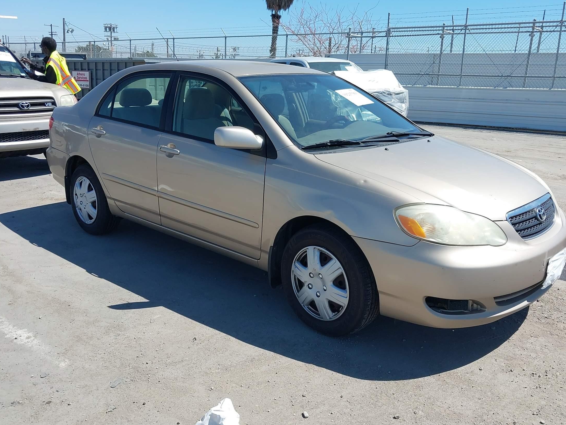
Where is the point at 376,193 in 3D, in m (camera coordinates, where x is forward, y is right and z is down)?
(3.18, 0.55, -0.12)

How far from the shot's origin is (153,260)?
4790mm

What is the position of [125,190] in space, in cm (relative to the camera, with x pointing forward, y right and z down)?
(475, -139, -19)

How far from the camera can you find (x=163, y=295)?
161 inches

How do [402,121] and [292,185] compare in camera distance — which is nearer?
[292,185]

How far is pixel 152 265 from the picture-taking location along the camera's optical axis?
4.67m

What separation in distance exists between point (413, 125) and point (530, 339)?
6.44 ft

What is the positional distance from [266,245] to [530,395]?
183 cm

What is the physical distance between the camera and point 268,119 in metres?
3.75

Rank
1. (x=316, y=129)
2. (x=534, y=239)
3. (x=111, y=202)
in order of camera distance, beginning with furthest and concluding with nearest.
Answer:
(x=111, y=202) → (x=316, y=129) → (x=534, y=239)

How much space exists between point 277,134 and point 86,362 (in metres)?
1.88

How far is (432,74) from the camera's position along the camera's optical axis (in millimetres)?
17475

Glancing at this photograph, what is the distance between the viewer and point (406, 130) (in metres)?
4.39

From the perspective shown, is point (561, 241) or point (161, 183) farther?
point (161, 183)

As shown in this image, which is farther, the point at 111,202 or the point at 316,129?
the point at 111,202

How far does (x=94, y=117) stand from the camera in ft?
16.7

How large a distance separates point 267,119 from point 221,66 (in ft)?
2.88

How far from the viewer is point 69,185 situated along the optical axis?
5.52 metres

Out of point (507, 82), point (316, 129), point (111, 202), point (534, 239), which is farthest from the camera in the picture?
point (507, 82)

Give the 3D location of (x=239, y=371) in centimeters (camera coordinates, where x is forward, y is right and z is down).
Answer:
(314, -25, 93)

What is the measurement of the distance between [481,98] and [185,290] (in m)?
14.2

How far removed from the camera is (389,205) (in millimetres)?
3115

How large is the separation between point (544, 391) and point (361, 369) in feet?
3.28
